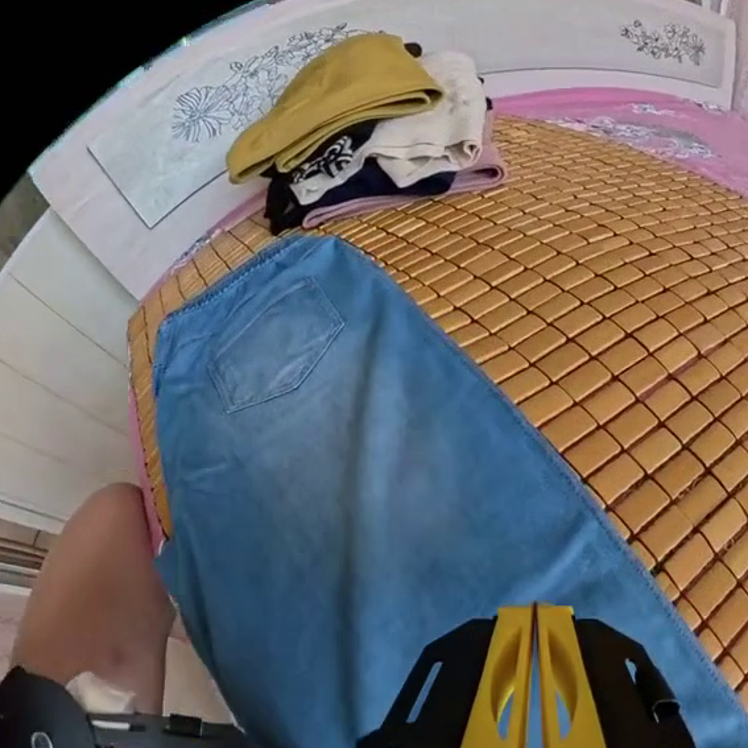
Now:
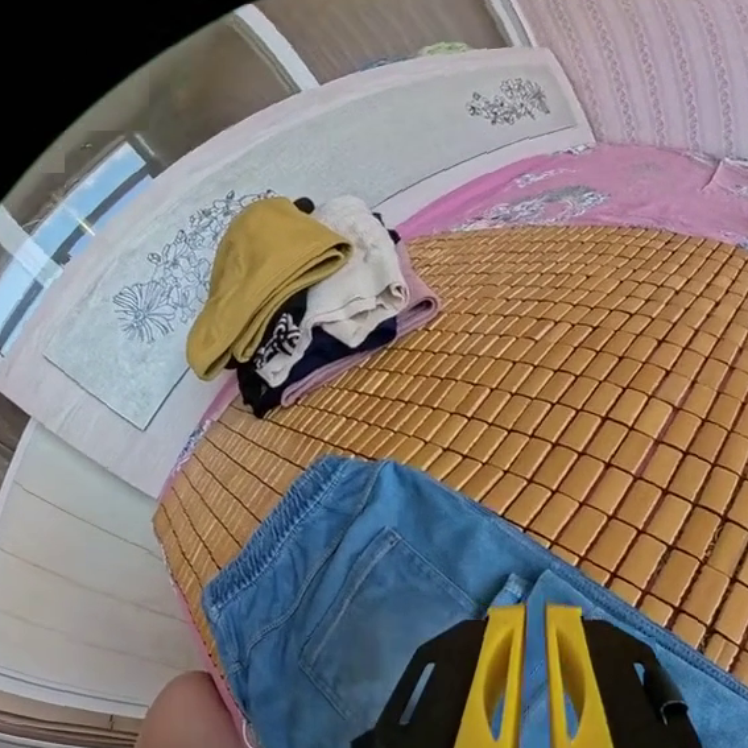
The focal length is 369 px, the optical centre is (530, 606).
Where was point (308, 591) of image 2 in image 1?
[266, 409]
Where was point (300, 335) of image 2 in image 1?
[351, 161]
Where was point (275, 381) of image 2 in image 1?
[305, 199]
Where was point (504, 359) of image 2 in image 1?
[550, 246]
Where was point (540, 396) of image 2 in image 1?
[572, 291]
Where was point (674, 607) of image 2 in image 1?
[632, 532]
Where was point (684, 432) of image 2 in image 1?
[699, 378]
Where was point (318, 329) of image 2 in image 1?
[372, 160]
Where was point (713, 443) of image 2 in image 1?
[722, 400]
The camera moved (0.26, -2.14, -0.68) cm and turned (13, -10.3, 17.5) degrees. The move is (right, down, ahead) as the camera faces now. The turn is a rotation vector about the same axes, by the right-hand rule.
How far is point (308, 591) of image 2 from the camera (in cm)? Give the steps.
Same point in image 1: (266, 409)
Lens distortion: too large to triangulate
Depth ~ 27.5 cm
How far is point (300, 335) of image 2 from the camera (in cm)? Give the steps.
Same point in image 1: (351, 161)
Lens distortion: too large to triangulate
Depth ~ 32.7 cm
